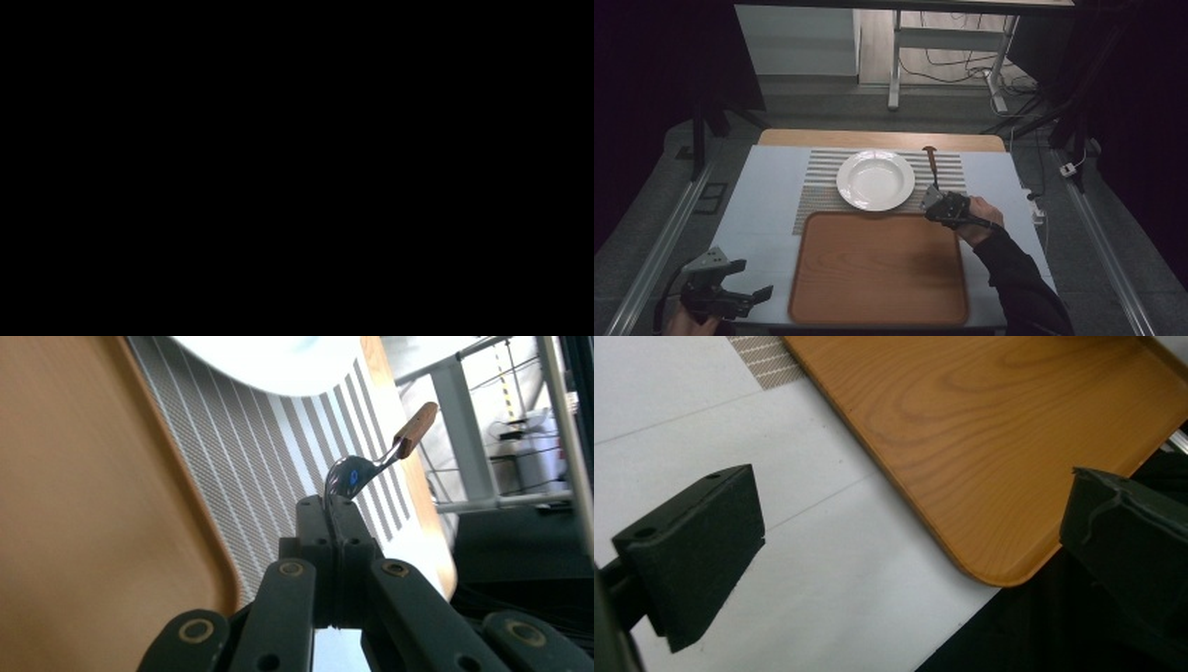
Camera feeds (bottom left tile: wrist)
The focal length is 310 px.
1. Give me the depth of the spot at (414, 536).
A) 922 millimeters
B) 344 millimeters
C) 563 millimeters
B)
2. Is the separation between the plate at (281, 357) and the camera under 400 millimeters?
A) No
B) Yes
B)
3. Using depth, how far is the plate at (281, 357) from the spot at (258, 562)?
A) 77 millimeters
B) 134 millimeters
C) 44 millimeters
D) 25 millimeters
B)
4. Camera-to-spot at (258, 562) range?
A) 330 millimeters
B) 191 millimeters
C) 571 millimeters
B)
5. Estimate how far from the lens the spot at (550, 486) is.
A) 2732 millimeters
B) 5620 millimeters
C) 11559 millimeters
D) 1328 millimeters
A)
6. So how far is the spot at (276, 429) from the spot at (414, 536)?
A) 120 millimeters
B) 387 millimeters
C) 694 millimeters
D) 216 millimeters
D)
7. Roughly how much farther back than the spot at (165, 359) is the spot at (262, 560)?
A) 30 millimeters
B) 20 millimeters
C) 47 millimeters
A)
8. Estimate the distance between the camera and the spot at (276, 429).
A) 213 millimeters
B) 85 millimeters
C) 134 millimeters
A)
